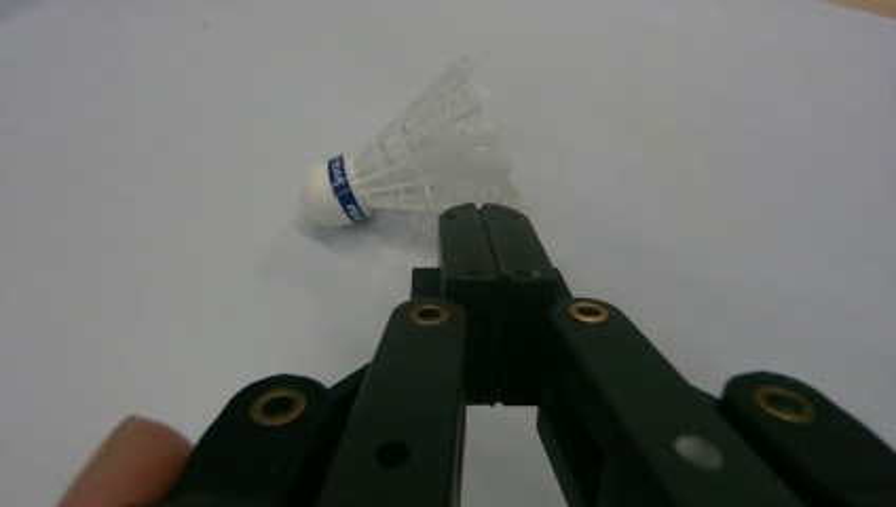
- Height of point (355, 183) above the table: 0.023 m.
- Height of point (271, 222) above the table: 0.000 m.
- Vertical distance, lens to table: 0.152 m.
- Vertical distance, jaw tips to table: 0.054 m.
